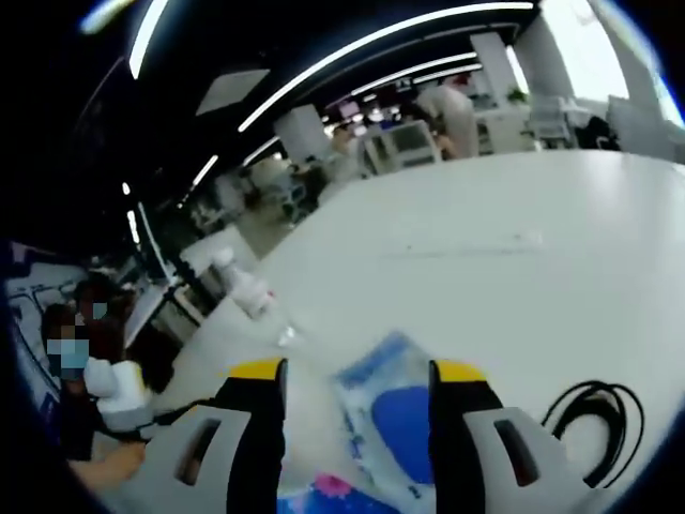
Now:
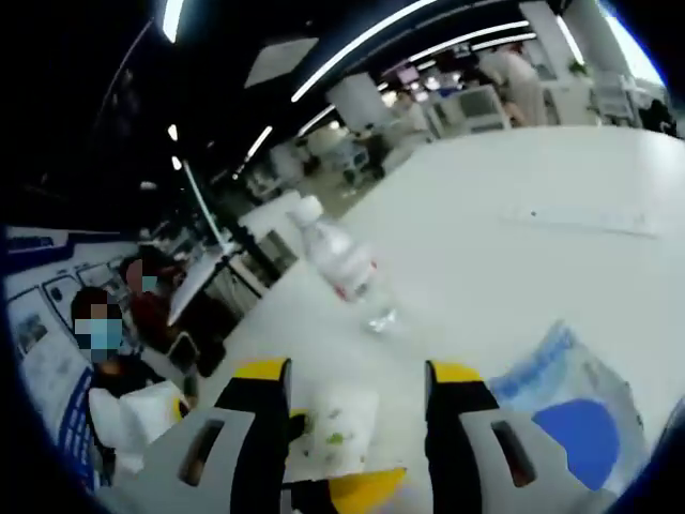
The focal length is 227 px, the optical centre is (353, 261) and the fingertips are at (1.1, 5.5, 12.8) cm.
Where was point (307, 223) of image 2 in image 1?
[224, 265]
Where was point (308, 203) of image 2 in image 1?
[224, 249]
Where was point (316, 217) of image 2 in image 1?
[229, 261]
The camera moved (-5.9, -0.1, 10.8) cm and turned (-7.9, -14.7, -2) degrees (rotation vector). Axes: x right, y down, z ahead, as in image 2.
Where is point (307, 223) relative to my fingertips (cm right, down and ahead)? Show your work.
Same point in image 1: (224, 265)
Lens distortion: too large to triangulate
Estimated depth ≈ 20.6 cm
Right of the camera ≈ -4.3 cm
Down from the camera ≈ -3.6 cm
From the fingertips = (right, down, depth) - fingertips = (-4.3, -3.6, 20.6) - (1.1, 5.5, 12.8) = (-5.4, -9.1, 7.8) cm
Would closing now pinch that exact spot? no
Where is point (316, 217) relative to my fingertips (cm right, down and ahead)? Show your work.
Same point in image 1: (229, 261)
Lens distortion: too large to triangulate
Estimated depth ≈ 20.6 cm
Right of the camera = (x - centre x) * depth / focal length = (316 - 353) * 20.6 / 227 = -3.4 cm
Down from the camera = (y - centre y) * depth / focal length = (217 - 261) * 20.6 / 227 = -4.0 cm
From the fingertips = (right, down, depth) - fingertips = (-3.4, -4.0, 20.6) - (1.1, 5.5, 12.8) = (-4.5, -9.5, 7.8) cm
Would closing now pinch that exact spot? no
